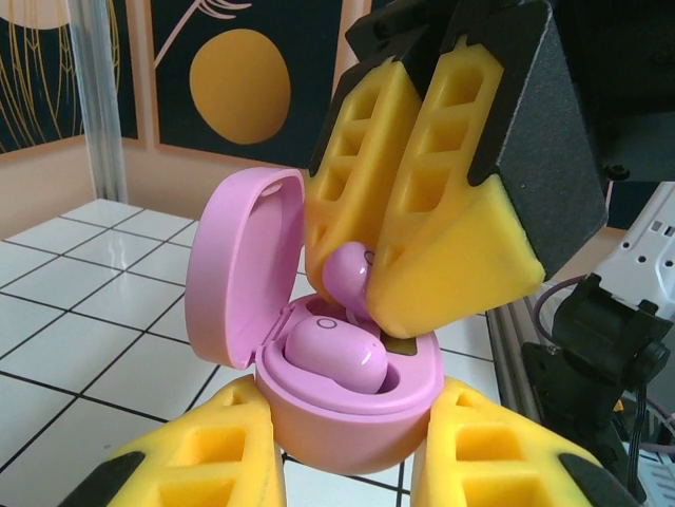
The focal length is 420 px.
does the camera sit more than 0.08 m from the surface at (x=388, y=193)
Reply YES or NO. YES
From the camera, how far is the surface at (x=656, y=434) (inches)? 16.8 in
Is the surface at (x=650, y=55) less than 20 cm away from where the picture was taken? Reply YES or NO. YES
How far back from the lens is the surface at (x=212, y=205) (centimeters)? 7.2 cm
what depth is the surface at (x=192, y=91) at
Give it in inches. 27.8 in
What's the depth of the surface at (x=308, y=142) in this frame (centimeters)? 70.6 cm
